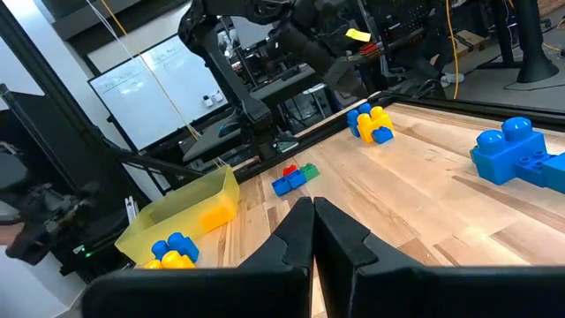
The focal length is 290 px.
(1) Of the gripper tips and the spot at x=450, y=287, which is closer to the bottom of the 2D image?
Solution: the spot at x=450, y=287
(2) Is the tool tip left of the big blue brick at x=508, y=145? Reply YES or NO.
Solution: YES
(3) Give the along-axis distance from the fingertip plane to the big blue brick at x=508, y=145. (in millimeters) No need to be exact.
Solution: about 208mm
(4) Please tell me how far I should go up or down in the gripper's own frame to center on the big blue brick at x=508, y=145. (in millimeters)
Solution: 40mm down
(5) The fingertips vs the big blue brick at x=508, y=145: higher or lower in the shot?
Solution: lower
